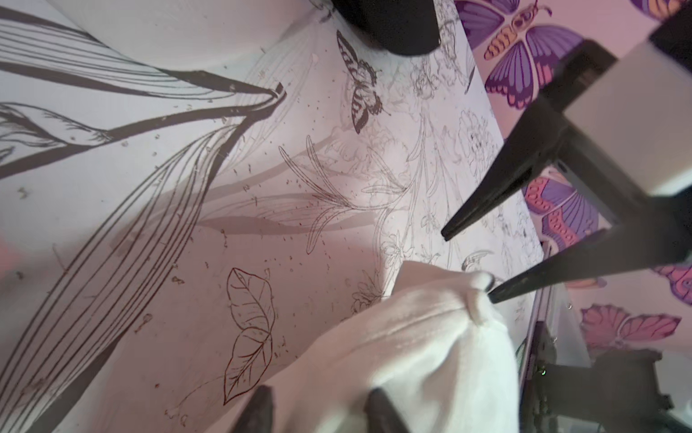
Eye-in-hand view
Is the spot at pixel (104, 248) more than 300 mm from where the picture was taken? Write 1 for yes and 0 for no. 0
Next: depth of the spot at pixel (287, 253) minus depth of the spot at pixel (5, 292). Give it in millimetres. Digits only. 95
How far away from the viewer does the spot at pixel (357, 130) sit, in millimetres? Digits only. 278
what depth is the spot at pixel (408, 149) at
Give it in millimetres. Digits only. 336
Can you tell how far the spot at pixel (14, 196) is from the camera, in millimetres? Digits only. 110
What's the depth to the spot at pixel (57, 6), in millimetres? Digits only. 134
If I drew a straight line from the spot at pixel (104, 248) to the spot at pixel (57, 6), how long would it be, in millimetres? Digits only. 107
